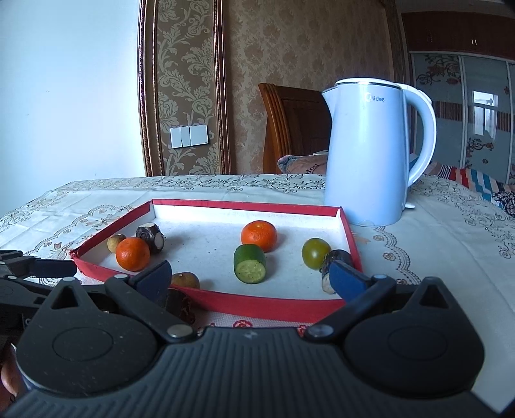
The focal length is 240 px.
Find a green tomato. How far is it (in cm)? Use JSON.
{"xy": [315, 249], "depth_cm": 24.5}
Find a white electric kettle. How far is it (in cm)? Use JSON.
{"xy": [369, 177], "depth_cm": 33.7}
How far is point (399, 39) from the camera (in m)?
2.022
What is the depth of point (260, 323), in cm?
19.0
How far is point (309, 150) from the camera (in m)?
1.334
